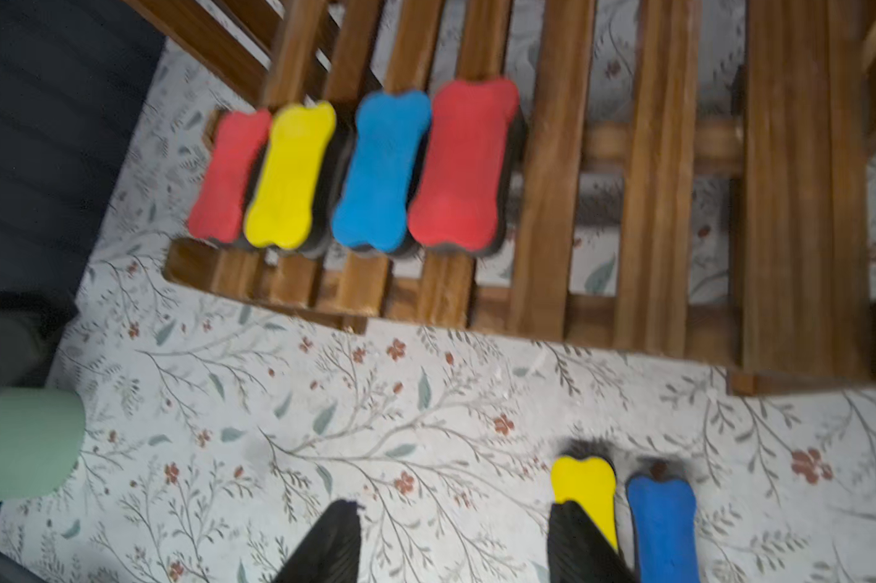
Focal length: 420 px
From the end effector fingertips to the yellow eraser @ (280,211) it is 6 inches.
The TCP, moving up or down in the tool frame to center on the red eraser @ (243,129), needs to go 2 inches up.
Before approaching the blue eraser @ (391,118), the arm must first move 1 inch left and 3 inches up.
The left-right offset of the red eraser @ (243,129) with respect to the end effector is 5 inches left.
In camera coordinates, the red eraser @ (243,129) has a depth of 9 inches.
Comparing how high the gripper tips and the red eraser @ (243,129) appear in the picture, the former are lower.
